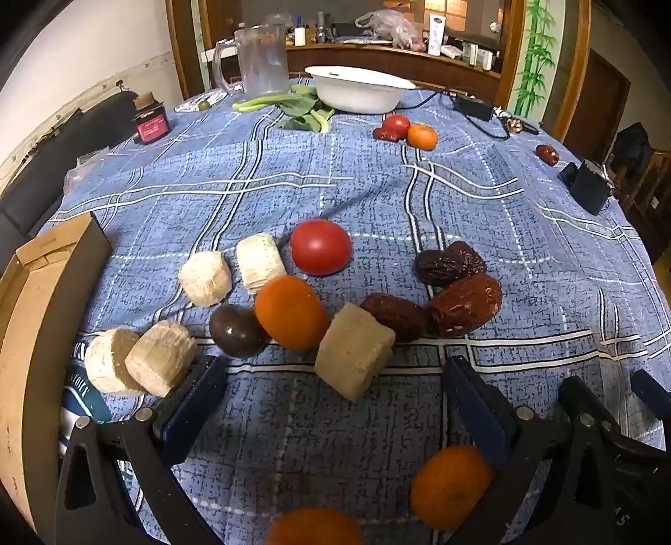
Q1. The white bowl vs the tomato, which is nearer the lens?
A1. The tomato

Q2. Can you tell how far the dark round fruit is from the camera, in inches?
A2. 4.0in

Q3. Give your best guess for how wide the tomato is. I need it in inches.
A3. 1.3in

Q4. camera to the table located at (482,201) distance pls
I need it in inches.
A4. 7.2in

